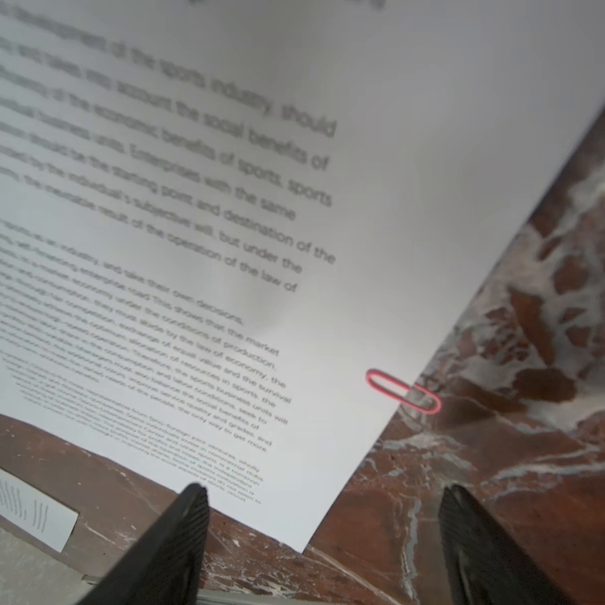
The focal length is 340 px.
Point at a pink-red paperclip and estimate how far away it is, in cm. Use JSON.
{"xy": [385, 376], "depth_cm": 10.0}
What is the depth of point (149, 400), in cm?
15.2
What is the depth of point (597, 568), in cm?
12.7
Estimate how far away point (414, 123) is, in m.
0.06
